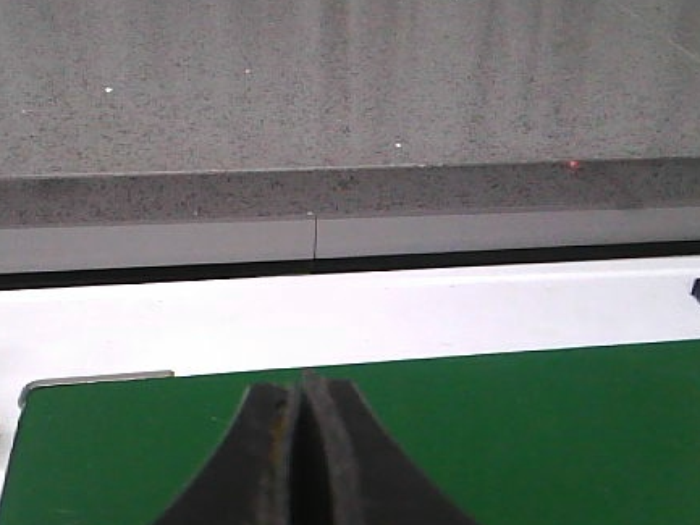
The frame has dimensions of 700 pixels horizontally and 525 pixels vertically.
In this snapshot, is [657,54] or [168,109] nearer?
[168,109]

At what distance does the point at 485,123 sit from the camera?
0.641 m

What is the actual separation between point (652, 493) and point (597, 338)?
0.209 m

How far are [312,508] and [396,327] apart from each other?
18.53 inches

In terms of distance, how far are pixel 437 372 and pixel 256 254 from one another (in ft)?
0.743

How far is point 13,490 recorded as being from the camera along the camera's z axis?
1.170 feet

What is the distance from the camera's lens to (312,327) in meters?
0.571

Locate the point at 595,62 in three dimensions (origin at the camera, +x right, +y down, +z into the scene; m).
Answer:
(0.230, -0.188, 0.764)

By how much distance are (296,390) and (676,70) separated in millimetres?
734

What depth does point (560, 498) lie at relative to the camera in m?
0.371

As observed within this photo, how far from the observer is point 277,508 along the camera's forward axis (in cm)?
8.1

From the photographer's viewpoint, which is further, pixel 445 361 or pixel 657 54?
pixel 657 54

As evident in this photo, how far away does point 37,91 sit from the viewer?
26.09 inches

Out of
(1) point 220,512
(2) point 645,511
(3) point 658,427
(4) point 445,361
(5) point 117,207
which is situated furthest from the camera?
(5) point 117,207

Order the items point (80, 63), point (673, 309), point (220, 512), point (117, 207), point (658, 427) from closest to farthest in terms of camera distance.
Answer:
point (220, 512)
point (658, 427)
point (117, 207)
point (673, 309)
point (80, 63)

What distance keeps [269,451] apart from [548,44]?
2.549ft

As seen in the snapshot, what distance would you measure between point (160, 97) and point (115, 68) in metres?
0.084

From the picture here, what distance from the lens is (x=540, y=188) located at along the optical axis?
602 mm

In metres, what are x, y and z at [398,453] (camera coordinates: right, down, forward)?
(0.006, 0.023, 0.095)

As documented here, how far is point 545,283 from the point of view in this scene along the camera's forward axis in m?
0.628

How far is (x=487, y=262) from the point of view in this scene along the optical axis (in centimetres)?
64.8

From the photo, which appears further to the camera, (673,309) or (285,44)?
(285,44)

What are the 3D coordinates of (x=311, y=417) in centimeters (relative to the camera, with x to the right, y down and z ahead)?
(-0.5, 2.1, 10.8)
